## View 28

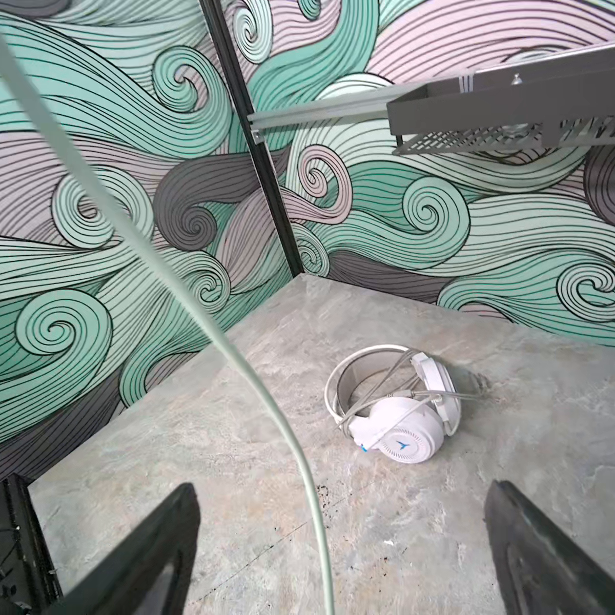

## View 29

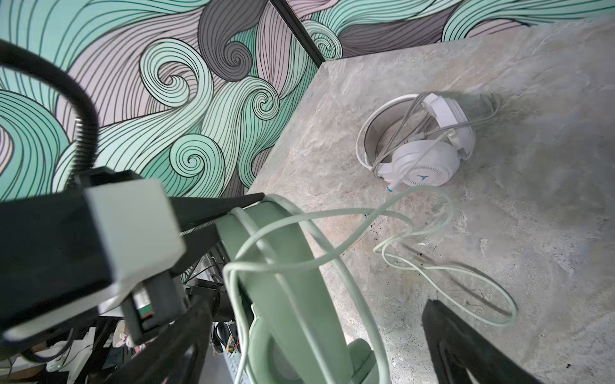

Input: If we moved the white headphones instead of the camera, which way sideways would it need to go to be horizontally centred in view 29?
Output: left
